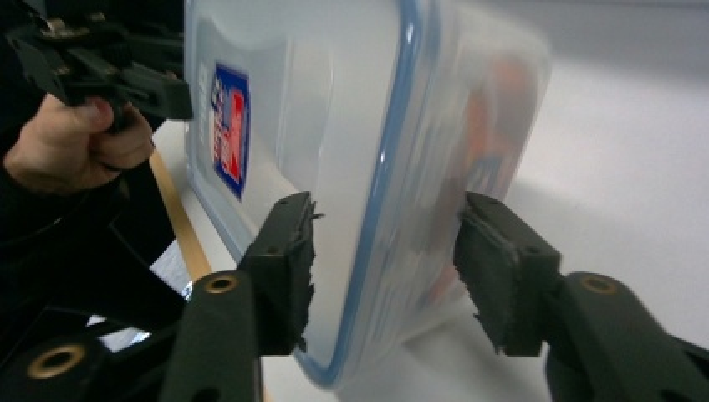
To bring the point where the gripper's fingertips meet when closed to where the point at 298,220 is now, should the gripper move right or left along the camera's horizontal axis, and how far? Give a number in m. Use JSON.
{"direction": "left", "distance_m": 0.022}

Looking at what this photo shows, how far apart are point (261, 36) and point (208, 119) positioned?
0.08 meters

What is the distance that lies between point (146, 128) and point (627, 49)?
30.6 cm

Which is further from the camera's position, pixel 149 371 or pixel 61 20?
pixel 61 20

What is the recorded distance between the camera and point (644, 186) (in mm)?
136

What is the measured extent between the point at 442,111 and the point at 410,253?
0.134ft

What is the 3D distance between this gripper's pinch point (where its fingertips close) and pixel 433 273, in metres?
0.03

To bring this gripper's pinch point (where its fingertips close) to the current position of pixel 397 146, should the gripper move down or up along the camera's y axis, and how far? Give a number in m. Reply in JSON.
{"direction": "up", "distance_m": 0.021}

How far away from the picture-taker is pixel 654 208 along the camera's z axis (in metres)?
0.13

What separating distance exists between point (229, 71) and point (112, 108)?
0.11 m

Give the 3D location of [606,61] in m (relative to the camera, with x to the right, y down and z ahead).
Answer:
(0.120, -0.067, 0.170)

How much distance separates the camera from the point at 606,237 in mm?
135

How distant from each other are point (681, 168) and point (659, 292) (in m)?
0.05

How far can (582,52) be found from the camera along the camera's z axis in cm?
18.0

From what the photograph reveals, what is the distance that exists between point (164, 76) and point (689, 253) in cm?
24.2

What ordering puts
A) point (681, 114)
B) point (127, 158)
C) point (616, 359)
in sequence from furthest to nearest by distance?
point (127, 158)
point (681, 114)
point (616, 359)

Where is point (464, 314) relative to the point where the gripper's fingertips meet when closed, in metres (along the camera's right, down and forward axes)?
(0.035, 0.036, 0.031)

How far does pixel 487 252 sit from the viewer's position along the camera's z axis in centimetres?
8.5

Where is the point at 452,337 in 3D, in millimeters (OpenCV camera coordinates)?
(40, 55, 146)

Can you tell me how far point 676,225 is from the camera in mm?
125

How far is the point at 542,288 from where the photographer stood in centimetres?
7.3

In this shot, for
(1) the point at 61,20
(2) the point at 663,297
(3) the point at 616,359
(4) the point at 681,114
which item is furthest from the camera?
(1) the point at 61,20

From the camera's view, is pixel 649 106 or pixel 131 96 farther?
pixel 131 96

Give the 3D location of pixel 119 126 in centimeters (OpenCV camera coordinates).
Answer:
(-16.8, -5.4, 26.0)

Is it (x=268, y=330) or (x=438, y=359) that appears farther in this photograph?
(x=438, y=359)

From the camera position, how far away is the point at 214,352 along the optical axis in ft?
0.18

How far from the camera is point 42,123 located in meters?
0.23
